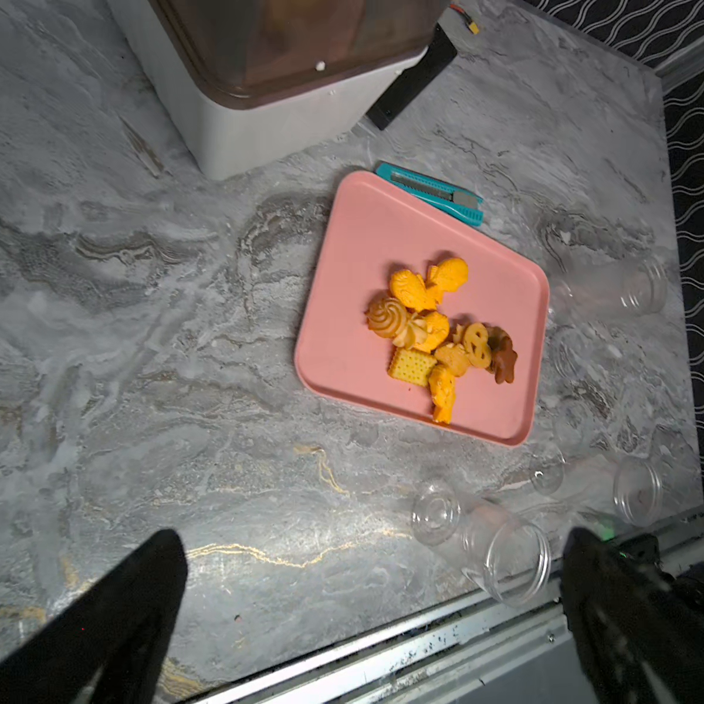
Query: How far do you have to raise or lower the gripper, in its own frame, to point straight at the teal utility knife (millimetres)?
Result: Up 9 mm.
Query: In the approach direction, what's the distance between the fingertips and the teal utility knife (millimetres)?
Result: 415 mm.
Query: Looking at this frame, how far are the fingertips from the pink tray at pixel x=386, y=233 (millimetres)?
Result: 361 mm.
Query: Which way is the teal utility knife from the fingertips, left or right, and how far (millimetres)?
Result: Right 95 mm.
